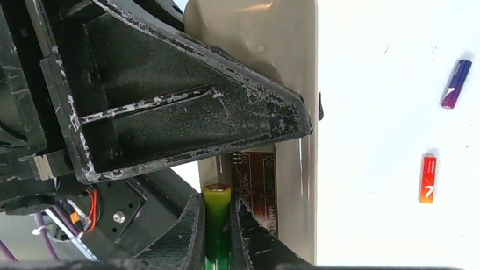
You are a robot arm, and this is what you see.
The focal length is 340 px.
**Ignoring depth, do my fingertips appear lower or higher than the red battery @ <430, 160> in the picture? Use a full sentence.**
The fingertips are lower in the picture.

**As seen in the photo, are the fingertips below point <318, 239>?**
No.

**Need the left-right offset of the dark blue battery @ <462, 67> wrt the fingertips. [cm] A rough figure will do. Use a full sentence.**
The side-to-side move that centers the gripper on the dark blue battery @ <462, 67> is 21 cm to the right.

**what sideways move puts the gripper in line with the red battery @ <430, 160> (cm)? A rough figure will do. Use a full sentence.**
The side offset from the fingertips to the red battery @ <430, 160> works out to 19 cm to the right.

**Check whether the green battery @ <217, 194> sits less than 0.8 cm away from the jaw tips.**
No.

